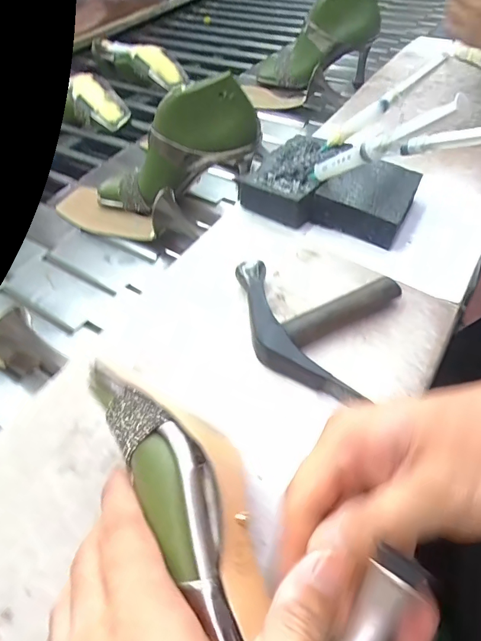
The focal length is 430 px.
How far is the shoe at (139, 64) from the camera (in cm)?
87.9
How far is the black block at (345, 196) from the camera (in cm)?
46.2
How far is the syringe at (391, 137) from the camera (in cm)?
37.1
